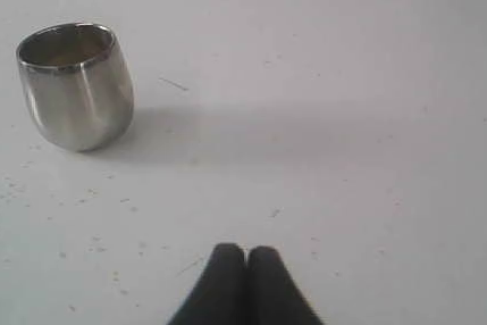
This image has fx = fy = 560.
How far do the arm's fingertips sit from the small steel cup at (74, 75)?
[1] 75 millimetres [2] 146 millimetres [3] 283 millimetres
[3]
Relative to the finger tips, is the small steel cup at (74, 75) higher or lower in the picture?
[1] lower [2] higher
[2]
